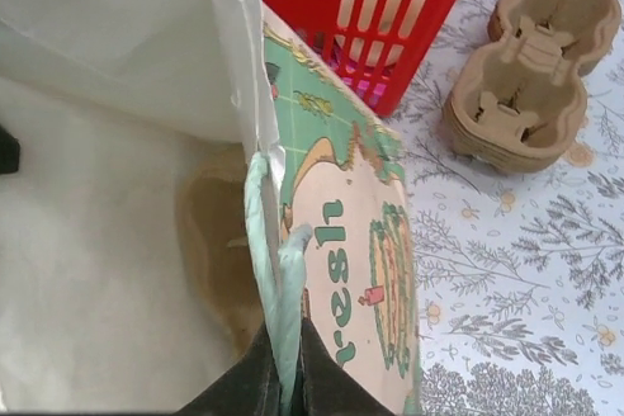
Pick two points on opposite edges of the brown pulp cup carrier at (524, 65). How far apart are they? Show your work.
Real size ≈ 9.4 cm
Edges: (482, 47), (586, 92)
Size in the image = √((586 − 482)² + (92 − 47)²) = 113 px
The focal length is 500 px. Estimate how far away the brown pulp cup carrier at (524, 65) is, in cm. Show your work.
Distance = focal length × real size / size in the image = 500 × 9.4 / 113 = 41.6 cm
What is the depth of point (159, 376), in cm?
30.8
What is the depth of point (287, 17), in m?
0.358
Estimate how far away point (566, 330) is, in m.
0.412
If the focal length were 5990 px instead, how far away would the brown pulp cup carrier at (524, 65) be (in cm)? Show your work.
Distance = focal length × real size / size in the image = 5990 × 9.4 / 113 = 498.3 cm
